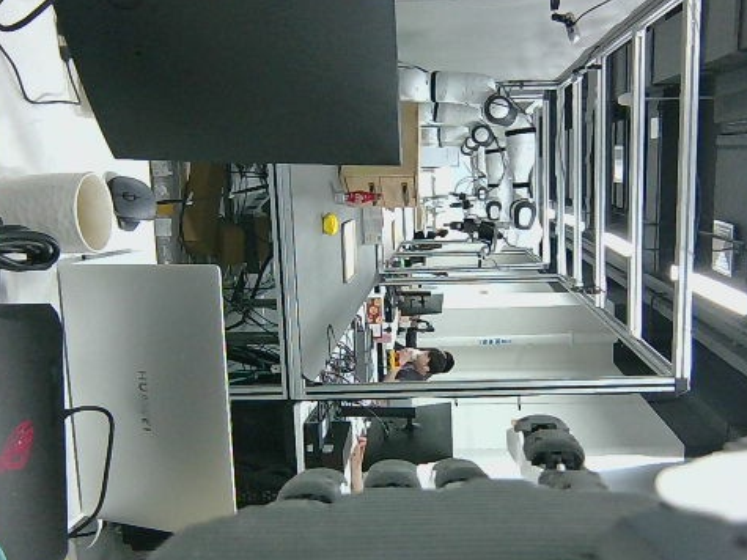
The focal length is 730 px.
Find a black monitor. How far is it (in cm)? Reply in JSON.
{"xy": [220, 32], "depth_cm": 69.1}
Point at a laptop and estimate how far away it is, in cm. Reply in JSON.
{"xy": [143, 394], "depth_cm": 85.7}
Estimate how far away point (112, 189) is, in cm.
82.0
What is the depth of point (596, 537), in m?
0.091
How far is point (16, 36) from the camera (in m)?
0.749
